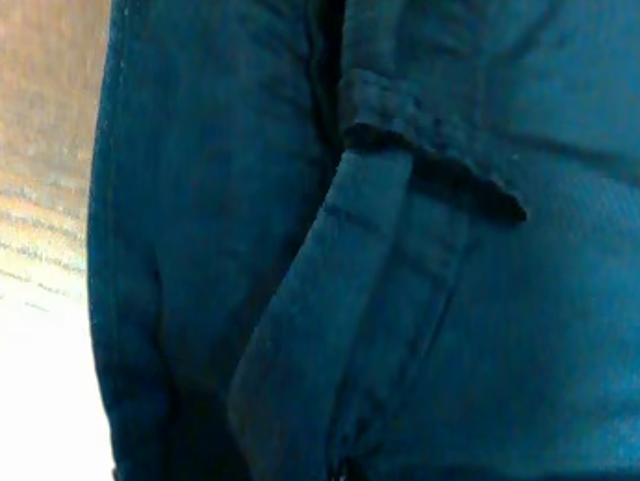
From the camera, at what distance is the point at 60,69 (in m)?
0.159

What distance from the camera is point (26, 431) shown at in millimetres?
156

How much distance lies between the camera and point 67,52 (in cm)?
15.9

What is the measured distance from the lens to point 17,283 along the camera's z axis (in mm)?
156

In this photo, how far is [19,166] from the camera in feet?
0.512

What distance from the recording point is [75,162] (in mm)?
159

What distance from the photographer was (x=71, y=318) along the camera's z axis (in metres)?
0.158

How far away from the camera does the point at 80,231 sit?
0.523ft
